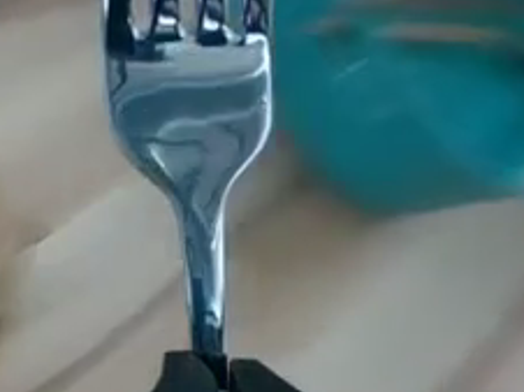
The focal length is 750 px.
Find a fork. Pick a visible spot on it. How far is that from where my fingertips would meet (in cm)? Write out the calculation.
Where the fingertips would meet: pixel (221, 389), depth ≈ 11.0 cm
Fork: pixel (184, 73), depth ≈ 10.2 cm
Ahead = object depth − fingertip depth = 10.2 − 11.0 = -0.8 cm
Right of the fingertips ≈ -0.6 cm
Down from the fingertips ≈ -4.4 cm
Distance = √(ahead² + right² + down²) = √((-0.8)² + (-0.6)² + (-4.4)²) = 4.5 cm
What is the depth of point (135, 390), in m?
0.25
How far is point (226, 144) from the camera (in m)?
0.10
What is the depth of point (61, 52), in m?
0.27
